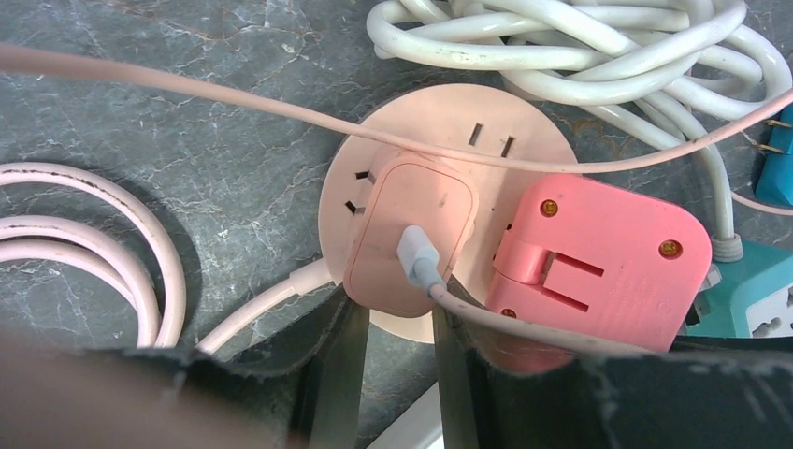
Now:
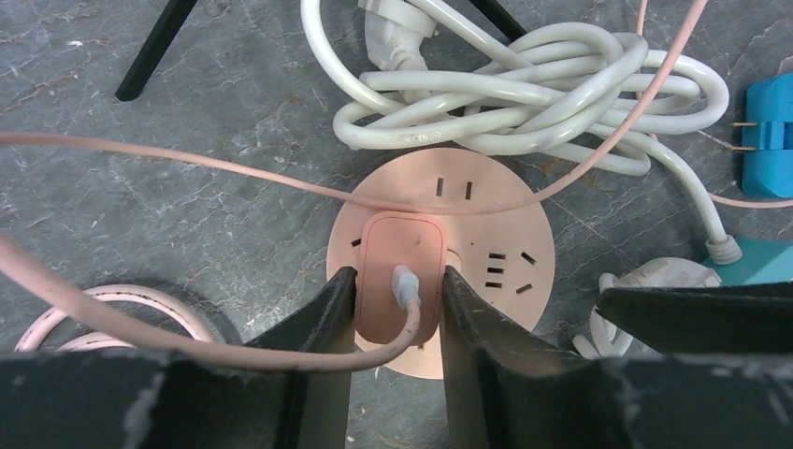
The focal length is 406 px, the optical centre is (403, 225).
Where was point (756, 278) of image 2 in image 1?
[755, 281]
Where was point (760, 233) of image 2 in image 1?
[758, 239]
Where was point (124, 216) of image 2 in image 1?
[84, 76]
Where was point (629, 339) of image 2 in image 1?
hidden
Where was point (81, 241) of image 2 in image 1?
[21, 95]
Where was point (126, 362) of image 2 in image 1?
on the gripper
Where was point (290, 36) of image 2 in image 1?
out of view
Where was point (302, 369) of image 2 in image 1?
on the gripper
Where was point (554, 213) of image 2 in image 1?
hidden
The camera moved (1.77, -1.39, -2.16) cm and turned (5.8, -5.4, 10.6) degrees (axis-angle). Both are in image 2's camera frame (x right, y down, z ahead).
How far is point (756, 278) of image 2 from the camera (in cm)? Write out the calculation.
In image 1: (755, 281)
Lens distortion: small
Without the rotation = (755, 281) rotated by (-5.8, 5.4, -10.6) degrees = (842, 254)
Disparity in x = 842 - 756 = 86 px
Pixels from centre = 842 - 403 = 439 px
Depth = (focal length × move right - pixels from centre × move ahead) / disparity = (406 × 1.77 - 439 × (-2.16)) / 86 = (718.62 - (-948.24)) / 86 = 1666.86 / 86 = 19.4 cm
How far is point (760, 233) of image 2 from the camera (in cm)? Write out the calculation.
In image 1: (758, 239)
Lens distortion: small
Without the rotation = (758, 239) rotated by (-5.8, 5.4, -10.6) degrees = (832, 208)
Disparity in x = 832 - 760 = 72 px
Pixels from centre = 832 - 403 = 429 px
Depth = (focal length × move right - pixels from centre × move ahead) / disparity = (406 × 1.77 - 429 × (-2.16)) / 72 = (718.62 - (-926.64)) / 72 = 1645.26 / 72 = 22.9 cm
